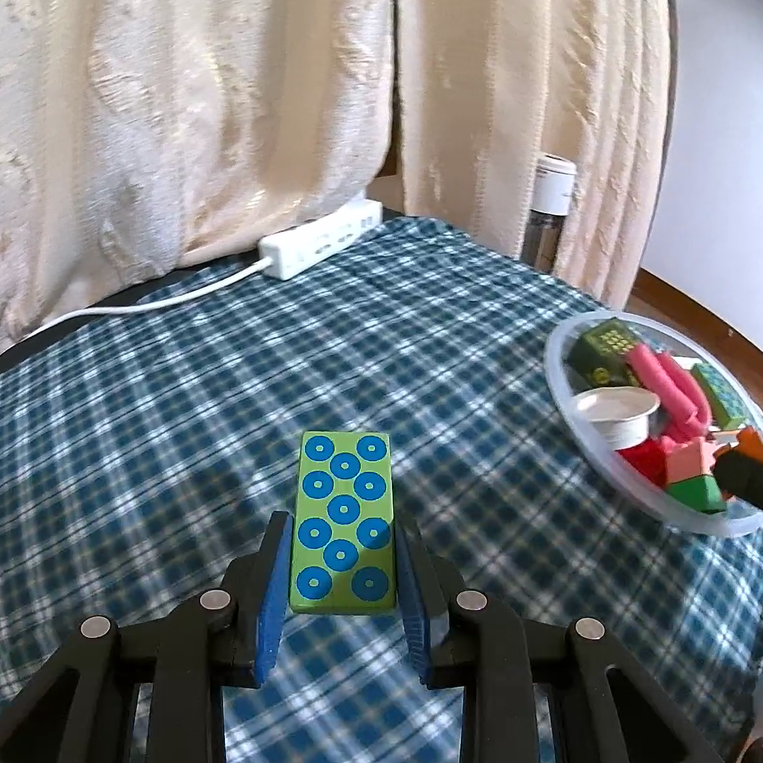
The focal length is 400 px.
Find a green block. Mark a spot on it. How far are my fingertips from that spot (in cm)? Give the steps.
Where the fingertips would meet: pixel (339, 523), depth ≈ 13.1 cm
Green block: pixel (344, 501), depth ≈ 12.0 cm
Ahead = object depth - fingertip depth = 12.0 - 13.1 = -1.1 cm
Right of the fingertips ≈ 0.1 cm
Down from the fingertips ≈ -1.0 cm
Straight-line distance = √(ahead² + right² + down²) = √((-1.1)² + 0.1² + (-1.0)²) = 1.5 cm
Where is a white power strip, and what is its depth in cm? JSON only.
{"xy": [297, 248], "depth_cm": 38.7}
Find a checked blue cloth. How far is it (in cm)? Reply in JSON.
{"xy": [105, 475], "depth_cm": 22.9}
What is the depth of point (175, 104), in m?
0.26
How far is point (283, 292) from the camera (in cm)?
37.7
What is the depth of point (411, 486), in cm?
22.0
